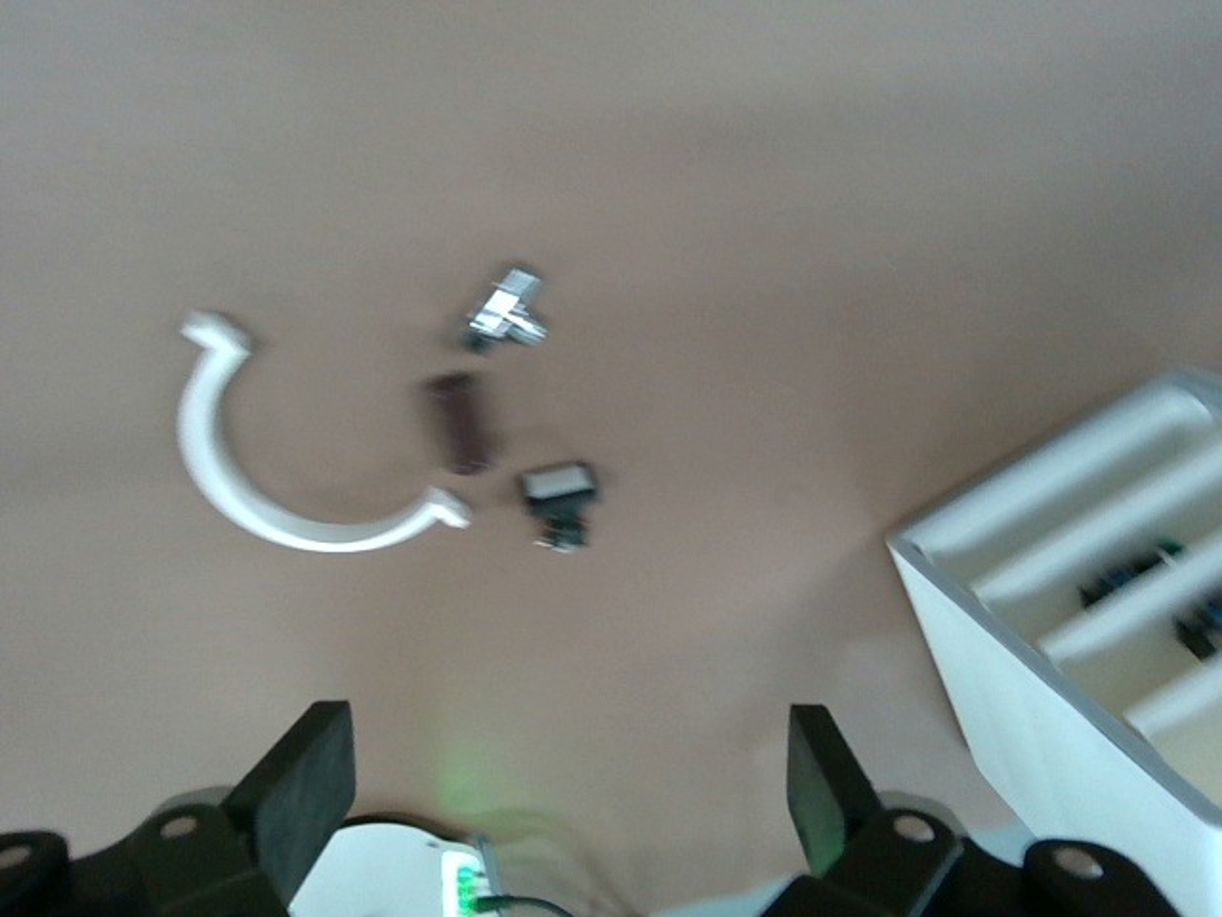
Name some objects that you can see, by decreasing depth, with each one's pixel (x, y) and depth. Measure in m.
- black electronic component: [1165, 551]; 0.566 m
- black electronic component: [558, 495]; 0.502 m
- dark brown cylinder: [455, 396]; 0.462 m
- silver metal part: [506, 314]; 0.449 m
- white curved plastic part: [203, 447]; 0.446 m
- white compartment box: [1096, 723]; 0.426 m

